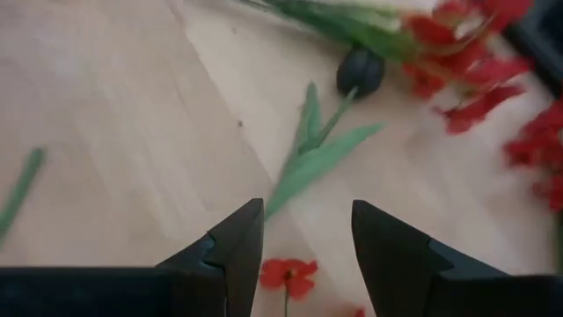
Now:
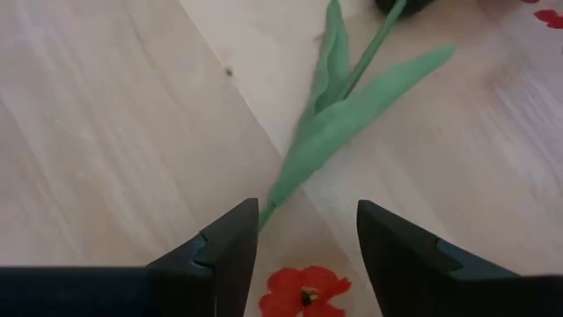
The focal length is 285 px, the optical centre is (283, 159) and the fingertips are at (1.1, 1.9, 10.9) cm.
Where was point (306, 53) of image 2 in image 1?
[291, 115]
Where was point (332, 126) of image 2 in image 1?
[309, 165]
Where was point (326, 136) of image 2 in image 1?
[305, 172]
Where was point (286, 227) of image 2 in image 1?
[275, 231]
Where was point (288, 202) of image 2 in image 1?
[277, 214]
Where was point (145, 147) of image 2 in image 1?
[178, 169]
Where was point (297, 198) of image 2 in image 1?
[282, 213]
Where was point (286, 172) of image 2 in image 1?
[277, 194]
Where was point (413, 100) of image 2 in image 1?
[360, 153]
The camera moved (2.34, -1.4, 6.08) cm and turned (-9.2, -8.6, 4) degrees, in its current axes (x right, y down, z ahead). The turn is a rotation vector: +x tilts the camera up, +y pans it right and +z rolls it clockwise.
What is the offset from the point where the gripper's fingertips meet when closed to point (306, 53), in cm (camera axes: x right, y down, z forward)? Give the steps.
Same point in image 1: (291, 115)
Lens distortion: small
With the camera's turn undone = (291, 115) rotated by (9.2, 8.6, -4) degrees = (331, 63)
Parallax in x = 331 − 306 = 25 px
Pixels from centre = 331 − 283 = 48 px
Depth = (focal length × move right − pixels from centre × move ahead) ÷ parallax = (285 × 2.34 − 48 × 6.08) ÷ 25 = (666.9 − 291.84) ÷ 25 = 375.06 ÷ 25 = 15.0 cm
Right of the camera = (x − centre x) × depth ÷ focal length = (306 − 283) × 15.0 ÷ 285 = 1.2 cm
Down from the camera = (y − centre y) × depth ÷ focal length = (53 − 159) × 15.0 ÷ 285 = -5.6 cm
From the fingertips = (right, down, depth) − fingertips = (1.2, -5.6, 15.0) − (1.1, 1.9, 10.9) = (0.1, -7.5, 4.1) cm
Between the fingers? no
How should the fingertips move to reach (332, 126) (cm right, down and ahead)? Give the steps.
Same point in image 1: (309, 165)
Lens distortion: small
With the camera's turn undone = (309, 165) rotated by (9.2, 8.6, -4) degrees = (352, 115)
Parallax in x = 352 − 332 = 20 px
Pixels from centre = 352 − 283 = 69 px
Depth = (focal length × move right − pixels from centre × move ahead) ÷ parallax = (285 × 2.34 − 69 × 6.08) ÷ 20 = (666.9 − 419.52) ÷ 20 = 247.38 ÷ 20 = 12.4 cm
Right of the camera = (x − centre x) × depth ÷ focal length = (332 − 283) × 12.4 ÷ 285 = 2.1 cm
Down from the camera = (y − centre y) × depth ÷ focal length = (126 − 159) × 12.4 ÷ 285 = -1.4 cm
From the fingertips = (right, down, depth) − fingertips = (2.1, -1.4, 12.4) − (1.1, 1.9, 10.9) = (1.0, -3.3, 1.5) cm
Between the fingers? no
